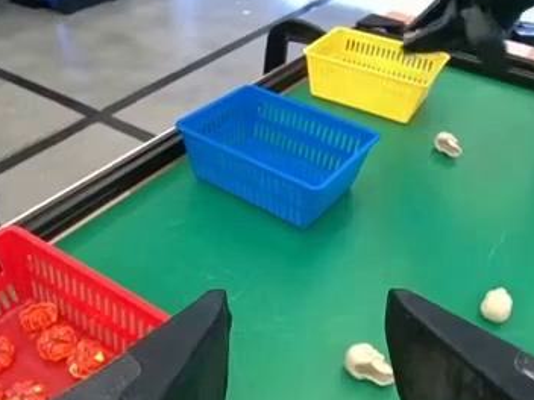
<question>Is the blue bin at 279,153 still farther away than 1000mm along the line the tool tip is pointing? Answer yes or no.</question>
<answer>No</answer>
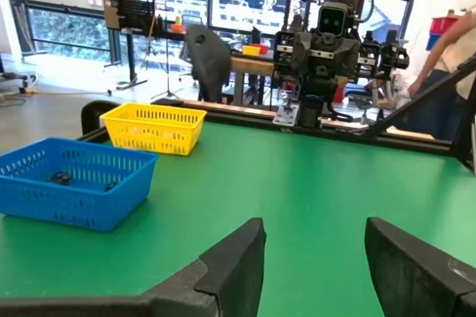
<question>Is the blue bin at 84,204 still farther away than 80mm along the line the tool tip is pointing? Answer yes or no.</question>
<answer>Yes</answer>
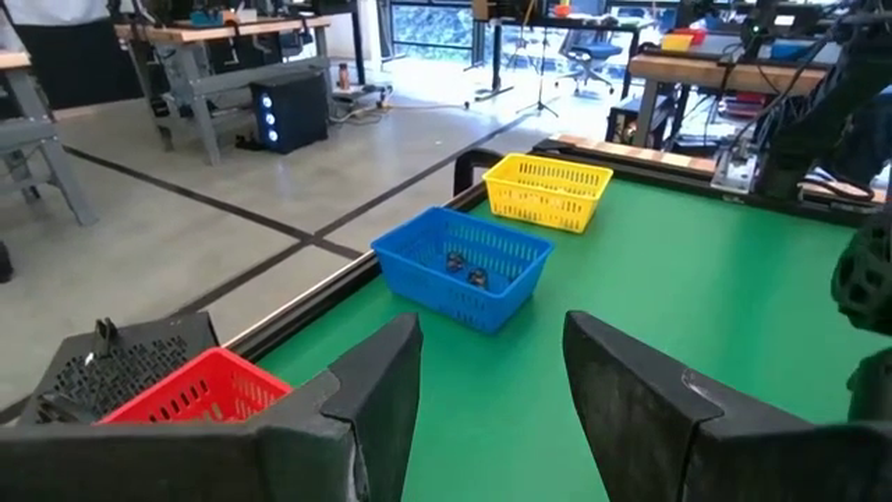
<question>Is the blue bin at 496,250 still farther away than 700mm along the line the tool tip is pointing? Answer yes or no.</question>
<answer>No</answer>
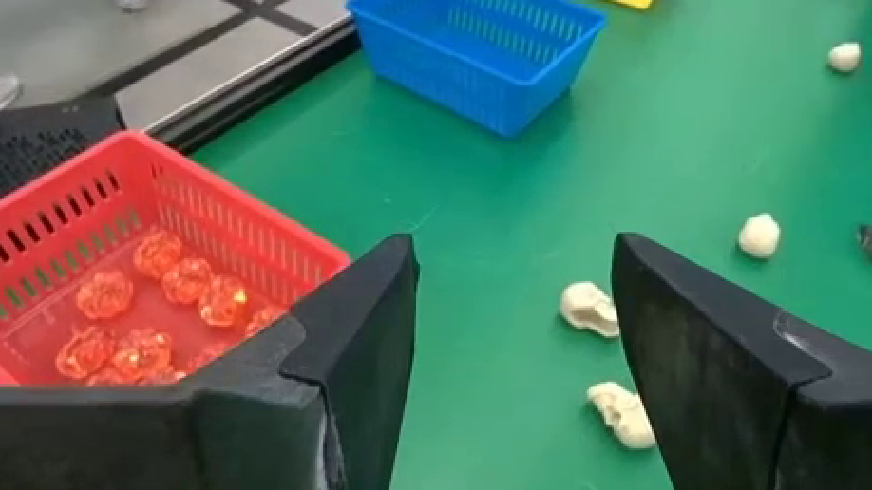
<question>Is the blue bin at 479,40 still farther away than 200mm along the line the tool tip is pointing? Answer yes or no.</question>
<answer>Yes</answer>
